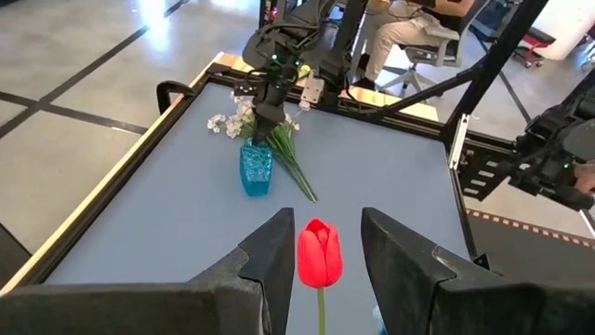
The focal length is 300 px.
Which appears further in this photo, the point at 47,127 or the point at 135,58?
the point at 135,58

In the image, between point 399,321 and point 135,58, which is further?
point 135,58

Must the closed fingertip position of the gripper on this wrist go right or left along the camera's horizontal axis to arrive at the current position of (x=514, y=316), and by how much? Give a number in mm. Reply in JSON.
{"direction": "right", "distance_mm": 18}

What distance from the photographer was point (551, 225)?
1.94m

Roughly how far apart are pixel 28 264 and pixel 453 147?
938 mm

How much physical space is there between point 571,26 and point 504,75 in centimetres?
103.0

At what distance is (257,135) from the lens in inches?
25.51

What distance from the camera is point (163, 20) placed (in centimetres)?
275.3

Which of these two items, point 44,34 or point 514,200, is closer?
point 514,200

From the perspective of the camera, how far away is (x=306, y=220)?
61.9 cm

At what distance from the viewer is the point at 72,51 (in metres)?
2.21

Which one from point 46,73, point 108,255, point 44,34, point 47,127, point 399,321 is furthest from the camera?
point 44,34

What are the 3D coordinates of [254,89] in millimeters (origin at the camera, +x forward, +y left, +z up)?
(610, 94, 163)

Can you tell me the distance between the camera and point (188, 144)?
0.70 m

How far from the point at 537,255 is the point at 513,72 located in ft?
8.53

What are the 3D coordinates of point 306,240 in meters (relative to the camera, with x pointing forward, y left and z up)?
(0.206, -0.004, -0.048)

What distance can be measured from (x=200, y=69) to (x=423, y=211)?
2.15 meters

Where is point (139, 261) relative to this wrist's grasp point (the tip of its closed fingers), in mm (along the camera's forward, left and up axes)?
(390, 279, -132)

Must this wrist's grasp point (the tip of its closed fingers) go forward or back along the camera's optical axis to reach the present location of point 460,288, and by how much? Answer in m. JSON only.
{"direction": "back", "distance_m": 0.056}

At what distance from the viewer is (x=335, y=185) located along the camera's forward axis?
27.42 inches

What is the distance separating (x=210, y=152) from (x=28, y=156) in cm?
146.4

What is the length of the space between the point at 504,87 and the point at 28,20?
14.338 ft

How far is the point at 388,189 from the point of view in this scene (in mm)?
720

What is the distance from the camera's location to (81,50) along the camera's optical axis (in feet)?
7.30

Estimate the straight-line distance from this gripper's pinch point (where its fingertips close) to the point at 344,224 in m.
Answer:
0.53

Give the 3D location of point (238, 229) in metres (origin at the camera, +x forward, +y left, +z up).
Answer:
(0.574, 0.119, -0.112)

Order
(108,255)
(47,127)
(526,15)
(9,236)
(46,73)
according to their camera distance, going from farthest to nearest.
(46,73)
(47,127)
(9,236)
(526,15)
(108,255)
